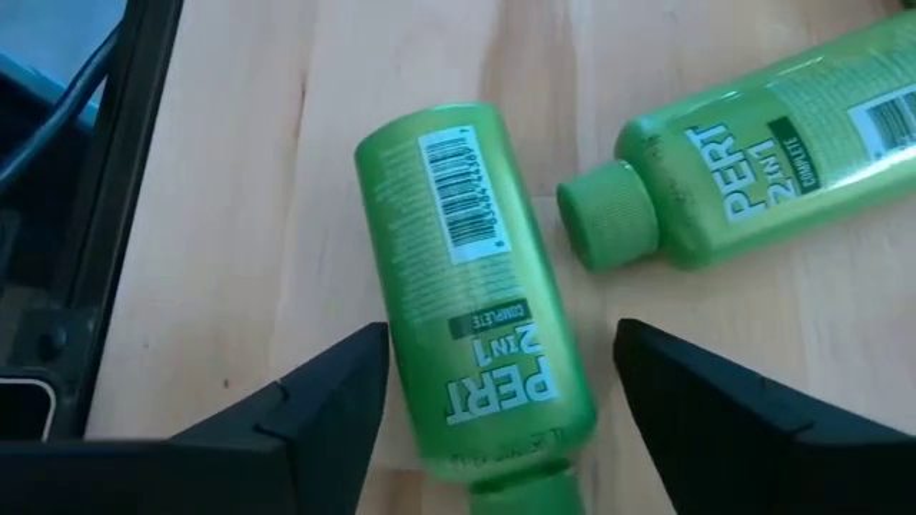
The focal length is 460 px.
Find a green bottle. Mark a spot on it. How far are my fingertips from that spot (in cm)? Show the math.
Where the fingertips would meet: at (512, 335), depth ≈ 10.9 cm
Green bottle: at (501, 408), depth ≈ 8.5 cm
Ahead = object depth - fingertip depth = 8.5 - 10.9 = -2.4 cm
Right of the fingertips ≈ -0.4 cm
Down from the fingertips ≈ 0.9 cm
Total distance = √(ahead² + right² + down²) = √((-2.4)² + (-0.4)² + 0.9²) = 2.6 cm
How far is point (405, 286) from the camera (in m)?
0.094
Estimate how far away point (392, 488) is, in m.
0.110
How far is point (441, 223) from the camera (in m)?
0.094
